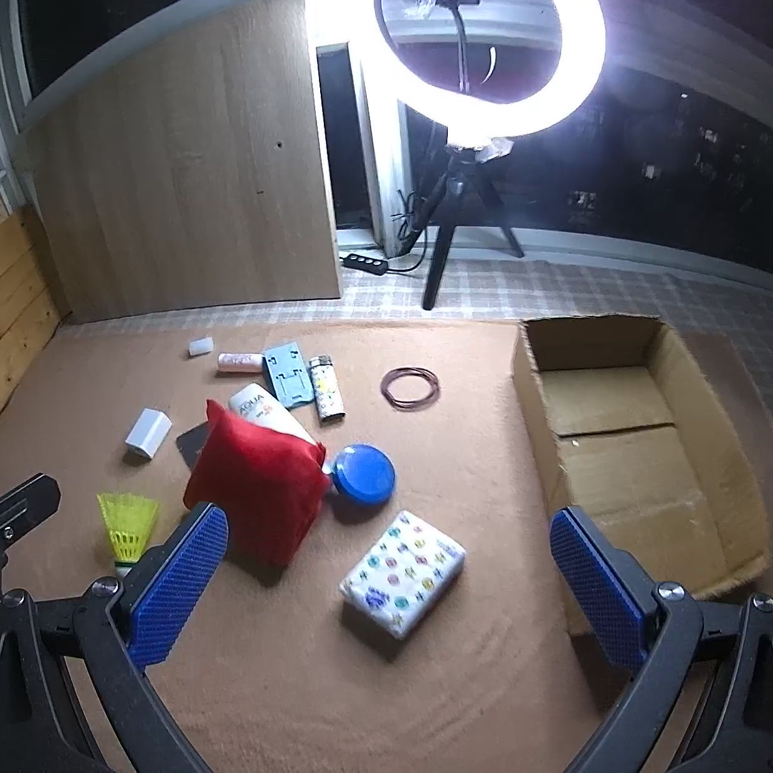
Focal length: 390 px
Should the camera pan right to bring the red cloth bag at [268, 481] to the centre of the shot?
No.
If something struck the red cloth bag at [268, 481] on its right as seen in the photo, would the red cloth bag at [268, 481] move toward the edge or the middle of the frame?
The edge.
